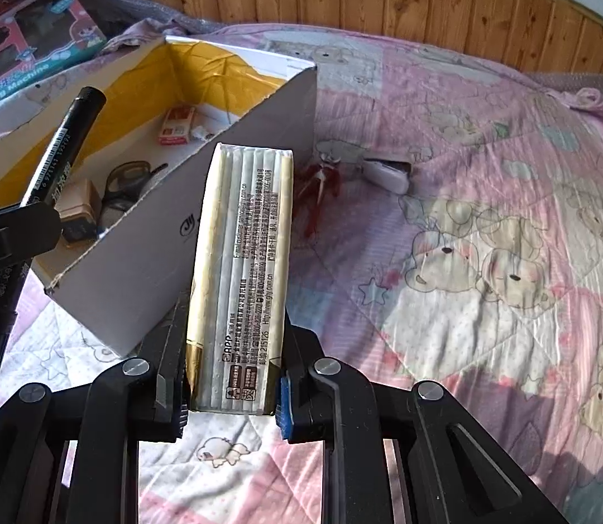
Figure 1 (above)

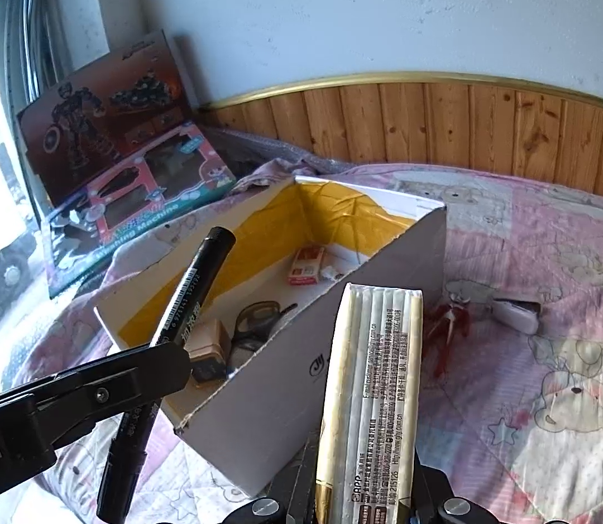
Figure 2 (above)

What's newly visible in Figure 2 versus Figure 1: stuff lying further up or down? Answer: up
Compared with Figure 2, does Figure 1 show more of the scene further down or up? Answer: down
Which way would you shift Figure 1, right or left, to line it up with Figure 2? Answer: right
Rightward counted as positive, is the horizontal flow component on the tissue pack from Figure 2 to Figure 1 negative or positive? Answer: negative
